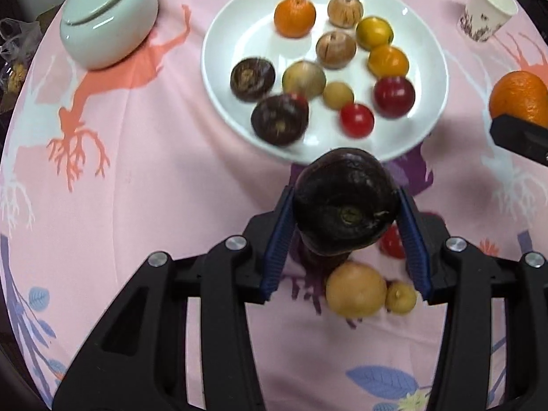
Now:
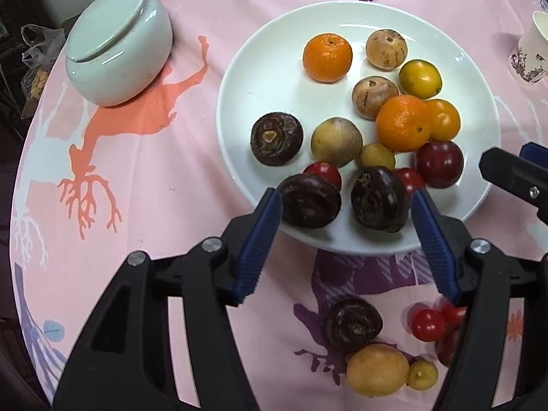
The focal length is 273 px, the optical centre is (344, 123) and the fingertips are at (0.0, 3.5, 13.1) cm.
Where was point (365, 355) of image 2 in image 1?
[342, 272]
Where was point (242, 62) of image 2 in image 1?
[222, 22]
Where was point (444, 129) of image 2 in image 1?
[393, 68]
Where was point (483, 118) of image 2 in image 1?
[432, 64]
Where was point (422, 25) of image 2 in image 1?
out of view
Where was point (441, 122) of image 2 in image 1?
[391, 63]
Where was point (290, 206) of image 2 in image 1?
[265, 126]
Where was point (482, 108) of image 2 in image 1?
[430, 56]
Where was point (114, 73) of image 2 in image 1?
[107, 34]
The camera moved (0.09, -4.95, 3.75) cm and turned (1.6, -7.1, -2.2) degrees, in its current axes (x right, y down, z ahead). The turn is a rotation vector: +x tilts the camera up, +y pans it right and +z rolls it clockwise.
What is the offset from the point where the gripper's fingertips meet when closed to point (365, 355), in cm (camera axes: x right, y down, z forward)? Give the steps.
Match in image 1: (342, 272)
Lens distortion: too large to triangulate
Depth ≈ 13.8 cm
Right of the camera ≈ 1.5 cm
Down from the camera ≈ 16.2 cm
Offset = (right, down, depth) − fingertips = (1.5, 16.2, 13.8) − (0.0, 3.5, 13.1) = (1.5, 12.7, 0.7) cm
Between the fingers? no
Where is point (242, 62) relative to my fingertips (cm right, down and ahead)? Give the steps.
Match in image 1: (222, 22)
Lens distortion: too large to triangulate
Depth ≈ 23.4 cm
Right of the camera ≈ -9.4 cm
Down from the camera ≈ -5.6 cm
Offset = (right, down, depth) − fingertips = (-9.4, -5.6, 23.4) − (0.0, 3.5, 13.1) = (-9.4, -9.1, 10.3) cm
Between the fingers? no
